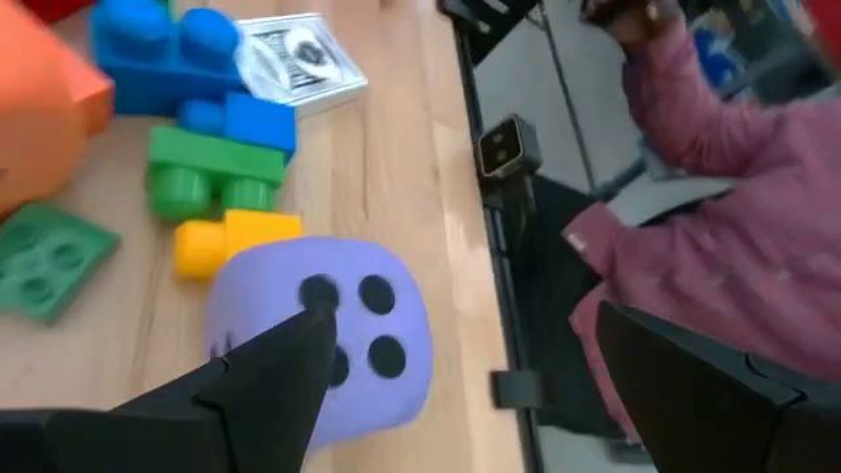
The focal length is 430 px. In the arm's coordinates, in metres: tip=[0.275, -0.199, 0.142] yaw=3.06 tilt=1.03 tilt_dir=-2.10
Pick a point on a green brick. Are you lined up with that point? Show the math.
Green brick: at (57, 247)
Going straight down, the gripper lands at: (342, 370)
Error right in the image ≈ -0.104 m
Error up in the image ≈ 0.047 m
Image right, in the arm's axes = (cos(yaw), sin(yaw)) = (cos(3.06), sin(3.06)) = (-0.997, 0.082)
Image up, in the arm's axes = (-sin(yaw), cos(yaw)) = (-0.082, -0.997)
Move = error right × image right + error up × image up = -0.104 × (-0.997, 0.082) + 0.047 × (-0.082, -0.997) = (0.100, -0.055) m
Goal = tip + move = (0.275, -0.199) + (0.100, -0.055) = (0.375, -0.254) m
Distance to move = √(0.100² + (-0.055)²) = 0.114 m
Lined up (within 0.02 m)? 0.114 ≥ 0.02, so no
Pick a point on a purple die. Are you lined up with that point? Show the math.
Purple die: at (281, 276)
Going straight down, the gripper lands at: (342, 370)
Error right in the image ≈ -0.029 m
Error up in the image ≈ 0.032 m
Image right, in the arm's axes = (cos(yaw), sin(yaw)) = (cos(3.06), sin(3.06)) = (-0.997, 0.082)
Image up, in the arm's axes = (-sin(yaw), cos(yaw)) = (-0.082, -0.997)
Move = error right × image right + error up × image up = -0.029 × (-0.997, 0.082) + 0.032 × (-0.082, -0.997) = (0.026, -0.034) m
Goal = tip + move = (0.275, -0.199) + (0.026, -0.034) = (0.301, -0.233) m
Distance to move = √(0.026² + (-0.034)²) = 0.043 m
Lined up (within 0.02 m)? 0.043 ≥ 0.02, so no
